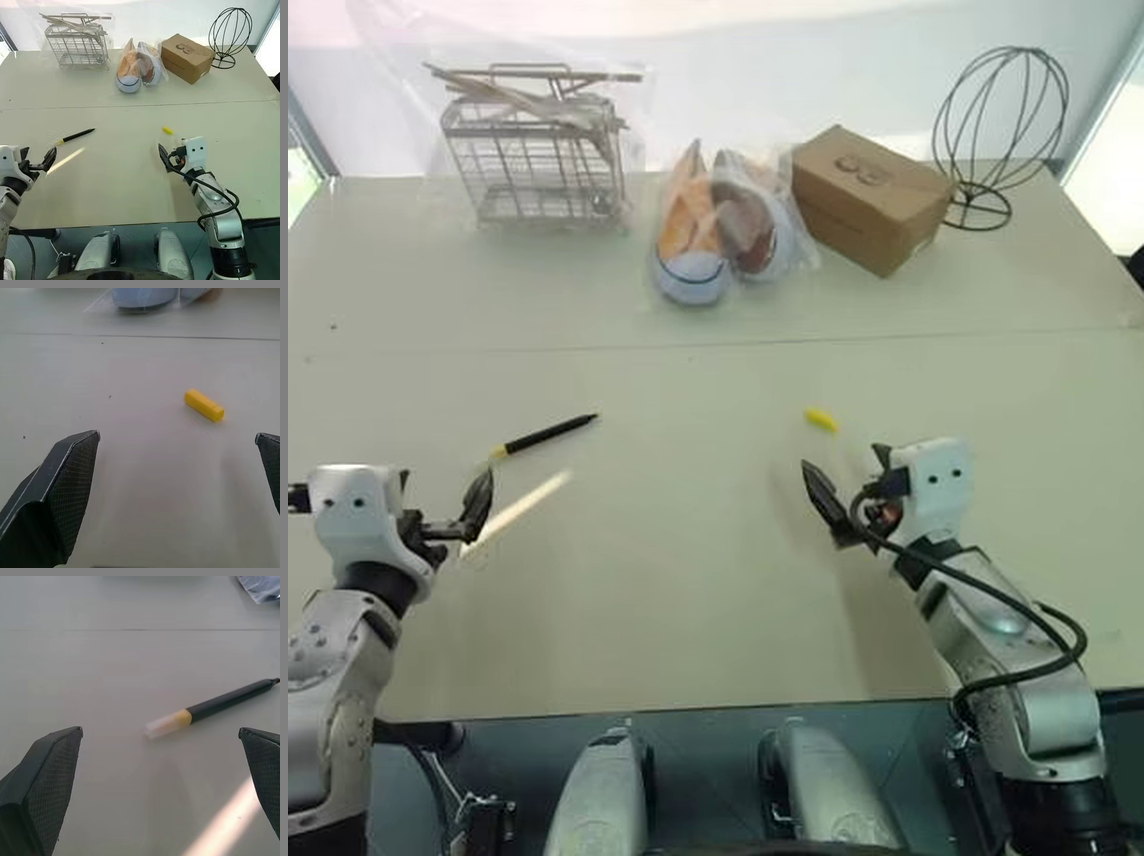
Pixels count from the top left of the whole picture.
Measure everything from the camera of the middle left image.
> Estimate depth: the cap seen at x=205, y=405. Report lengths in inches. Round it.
7
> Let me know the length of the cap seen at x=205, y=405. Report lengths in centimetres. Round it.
4
